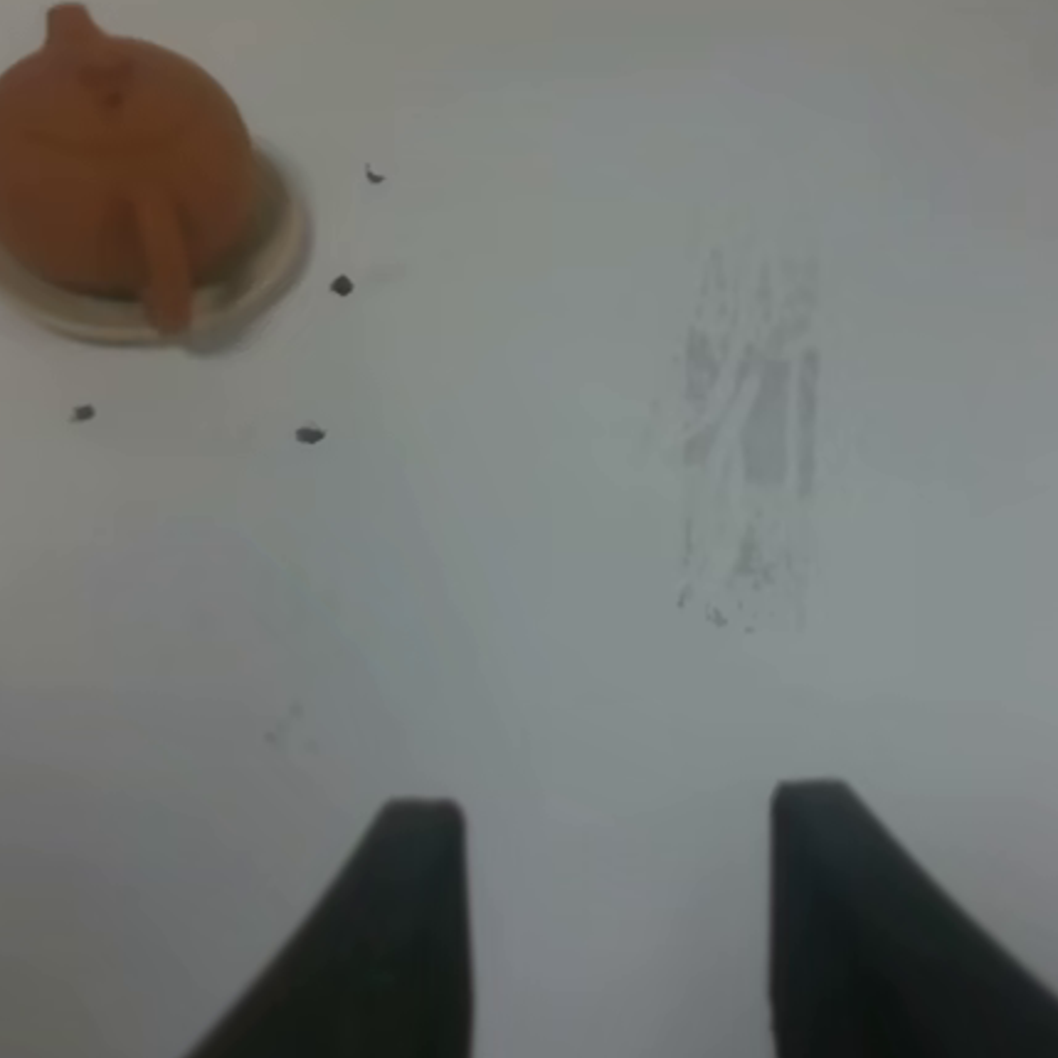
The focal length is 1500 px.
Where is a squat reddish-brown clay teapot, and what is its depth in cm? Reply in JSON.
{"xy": [112, 151], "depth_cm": 45.4}
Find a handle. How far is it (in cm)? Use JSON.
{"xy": [166, 294], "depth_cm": 47.0}
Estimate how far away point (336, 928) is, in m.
0.095
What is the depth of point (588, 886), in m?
0.381
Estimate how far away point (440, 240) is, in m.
0.533
